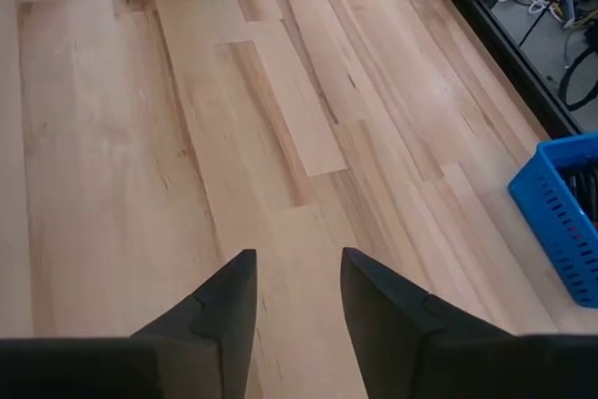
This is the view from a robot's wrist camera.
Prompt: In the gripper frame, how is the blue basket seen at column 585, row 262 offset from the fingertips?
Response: 0.251 meters to the right; 0.095 meters down; 0.162 meters forward

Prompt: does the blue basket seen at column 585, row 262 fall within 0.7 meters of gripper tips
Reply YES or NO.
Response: YES

